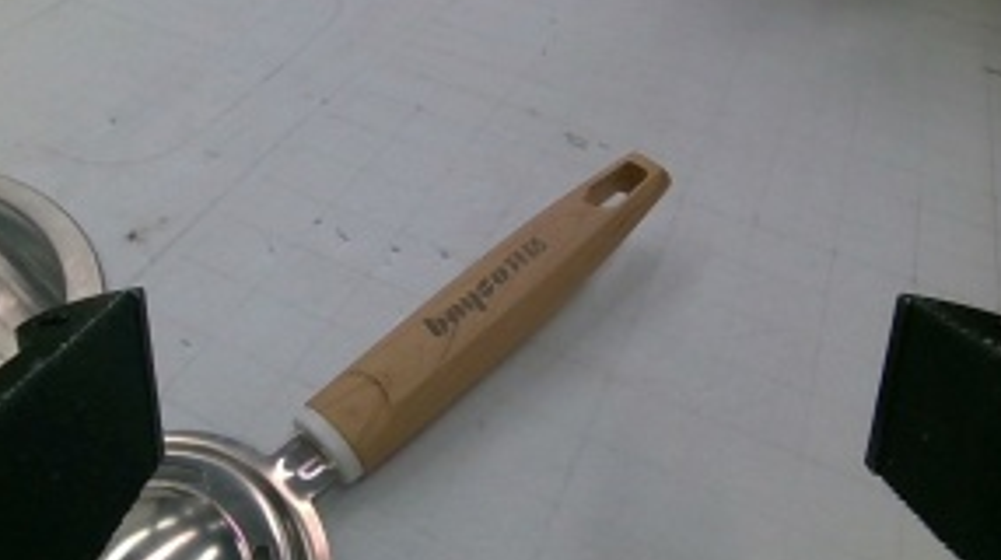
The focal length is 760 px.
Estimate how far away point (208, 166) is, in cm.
24.3
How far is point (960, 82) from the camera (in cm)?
31.4
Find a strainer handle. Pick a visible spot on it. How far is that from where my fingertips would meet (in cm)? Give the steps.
Where the fingertips would meet: pixel (502, 330), depth ≈ 11.4 cm
Strainer handle: pixel (491, 306), depth ≈ 18.5 cm
Forward = object depth - fingertip depth = 18.5 - 11.4 = 7.1 cm
Right of the fingertips ≈ 0.3 cm
Down from the fingertips ≈ -0.1 cm
Total distance = sqrt(forward^2 + right^2 + down^2) = sqrt(7.1^2 + 0.3^2 + (-0.1)^2) = 7.1 cm
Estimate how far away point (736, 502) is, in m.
0.17
